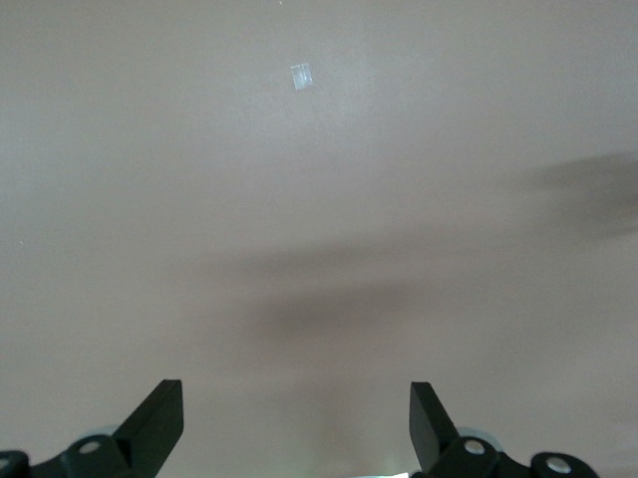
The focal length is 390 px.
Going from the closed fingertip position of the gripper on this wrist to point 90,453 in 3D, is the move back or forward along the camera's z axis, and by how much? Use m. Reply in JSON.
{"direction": "back", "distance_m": 0.063}

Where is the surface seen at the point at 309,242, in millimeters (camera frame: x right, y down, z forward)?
(-18, -1, 562)

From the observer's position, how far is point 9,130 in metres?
0.532

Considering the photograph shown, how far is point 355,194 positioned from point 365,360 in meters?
0.260

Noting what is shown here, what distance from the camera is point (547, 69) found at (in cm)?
50.5

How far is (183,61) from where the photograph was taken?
1.667ft

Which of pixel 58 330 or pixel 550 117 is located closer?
pixel 550 117

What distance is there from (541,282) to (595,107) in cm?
25.1

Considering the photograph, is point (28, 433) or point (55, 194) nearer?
point (55, 194)

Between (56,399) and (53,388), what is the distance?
0.80 inches

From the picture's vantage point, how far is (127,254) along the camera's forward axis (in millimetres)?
570

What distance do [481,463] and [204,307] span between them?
21.18 inches

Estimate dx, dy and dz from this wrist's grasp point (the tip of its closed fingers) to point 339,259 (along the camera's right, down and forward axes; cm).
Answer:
(3.6, -3.9, 40.3)

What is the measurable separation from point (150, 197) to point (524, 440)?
27.73 inches

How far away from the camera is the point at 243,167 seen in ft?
1.769

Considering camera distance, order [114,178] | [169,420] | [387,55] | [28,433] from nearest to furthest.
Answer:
[169,420] < [387,55] < [114,178] < [28,433]

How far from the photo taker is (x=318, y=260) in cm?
56.8

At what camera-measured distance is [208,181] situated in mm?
544

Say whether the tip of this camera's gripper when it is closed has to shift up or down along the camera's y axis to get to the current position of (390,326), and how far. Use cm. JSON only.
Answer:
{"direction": "down", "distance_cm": 6.4}

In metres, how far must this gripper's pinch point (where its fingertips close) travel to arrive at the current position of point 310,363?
0.459

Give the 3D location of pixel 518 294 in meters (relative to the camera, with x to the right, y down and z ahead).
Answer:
(0.295, 0.076, 0.575)

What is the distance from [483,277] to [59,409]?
711 mm

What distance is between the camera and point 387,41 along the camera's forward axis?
49.9 cm

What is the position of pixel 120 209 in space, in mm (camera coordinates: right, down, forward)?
(-292, -49, 555)

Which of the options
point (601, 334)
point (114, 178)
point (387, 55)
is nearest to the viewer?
point (387, 55)

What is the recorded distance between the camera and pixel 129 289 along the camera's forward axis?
1.909ft
